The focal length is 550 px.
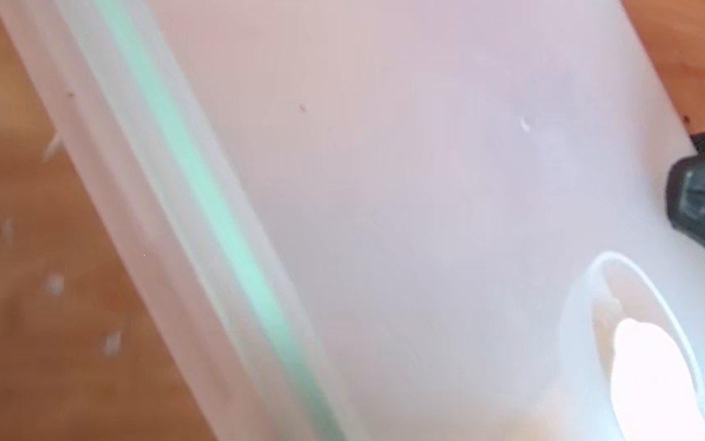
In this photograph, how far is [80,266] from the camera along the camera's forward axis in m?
0.140

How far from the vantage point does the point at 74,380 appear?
0.135m

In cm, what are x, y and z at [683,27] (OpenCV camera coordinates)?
(21.2, -11.5, 32.6)

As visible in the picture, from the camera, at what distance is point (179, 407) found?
0.143 metres

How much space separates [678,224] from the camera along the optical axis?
131mm

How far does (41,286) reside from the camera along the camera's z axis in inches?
5.35

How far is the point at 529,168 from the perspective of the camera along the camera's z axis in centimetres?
12.8

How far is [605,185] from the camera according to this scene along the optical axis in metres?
0.141

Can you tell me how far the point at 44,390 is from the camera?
0.433ft

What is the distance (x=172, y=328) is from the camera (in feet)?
0.465
